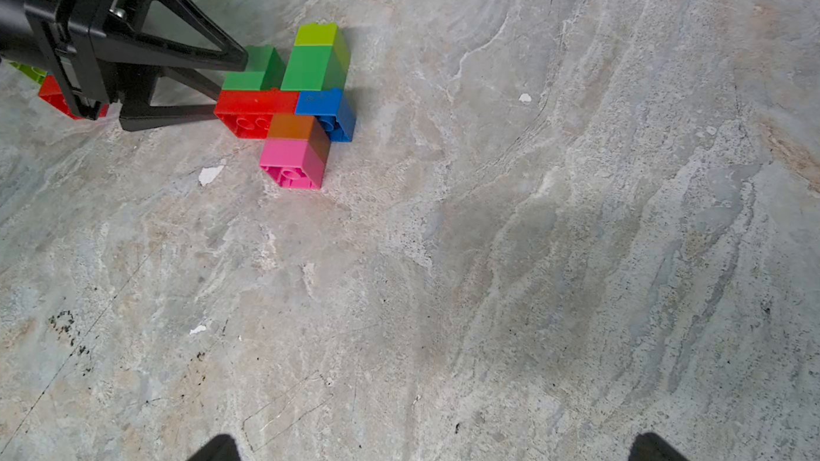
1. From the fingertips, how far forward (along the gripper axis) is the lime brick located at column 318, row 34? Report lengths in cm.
27.4
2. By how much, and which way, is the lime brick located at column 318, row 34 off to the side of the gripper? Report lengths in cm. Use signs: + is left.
8.5
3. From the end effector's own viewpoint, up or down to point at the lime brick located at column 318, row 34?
up
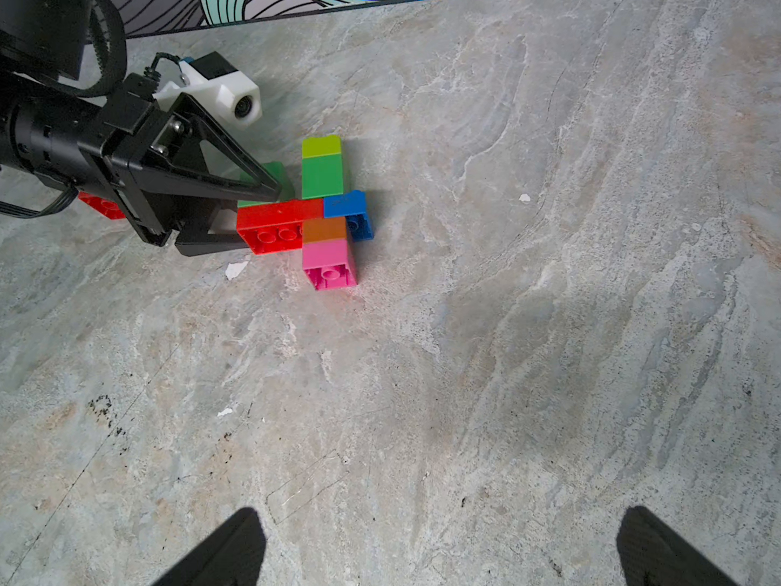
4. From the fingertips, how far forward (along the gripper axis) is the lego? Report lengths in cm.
22.2
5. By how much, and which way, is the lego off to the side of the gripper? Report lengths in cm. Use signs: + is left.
8.3
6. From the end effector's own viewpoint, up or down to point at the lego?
up
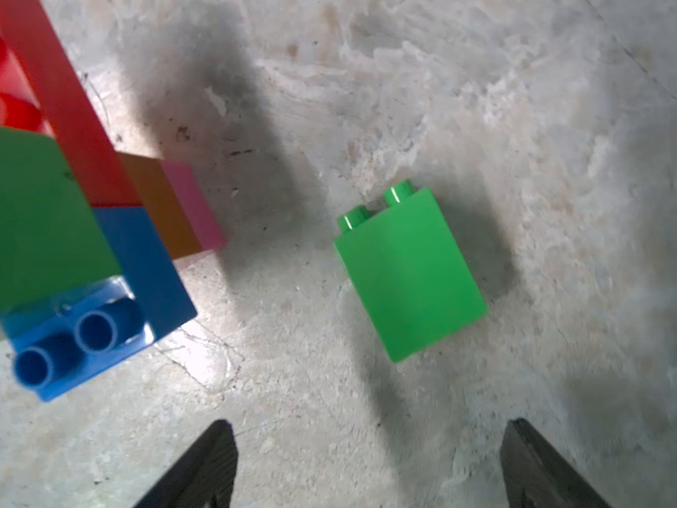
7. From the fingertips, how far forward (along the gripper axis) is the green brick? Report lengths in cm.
3.0
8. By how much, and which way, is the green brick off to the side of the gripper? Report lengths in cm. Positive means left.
-1.4
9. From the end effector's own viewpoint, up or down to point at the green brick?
up
